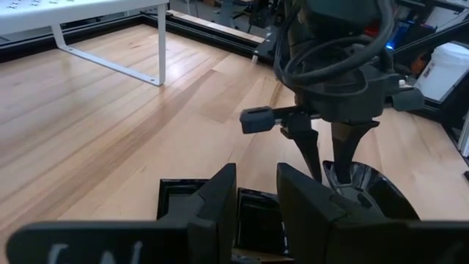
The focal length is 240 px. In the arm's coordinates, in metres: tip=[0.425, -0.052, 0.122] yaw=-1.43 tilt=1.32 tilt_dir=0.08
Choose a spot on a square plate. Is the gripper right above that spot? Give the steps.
Square plate: at (252, 219)
Where the gripper would land: below the image
Error right in the image ≈ 0.031 m
Error up in the image ≈ 0.058 m
Image right, in the arm's axes = (cos(yaw), sin(yaw)) = (cos(-1.43), sin(-1.43)) = (0.140, -0.990)
Image up, in the arm's axes = (-sin(yaw), cos(yaw)) = (0.990, 0.140)
Move = error right × image right + error up × image up = 0.031 × (0.140, -0.990) + 0.058 × (0.990, 0.140) = (0.062, -0.023) m
Goal = tip + move = (0.425, -0.052) + (0.062, -0.023) = (0.487, -0.075) m
Distance to move = √(0.062² + (-0.023)²) = 0.066 m
Lined up (within 0.02 m)? 0.066 ≥ 0.02, so no
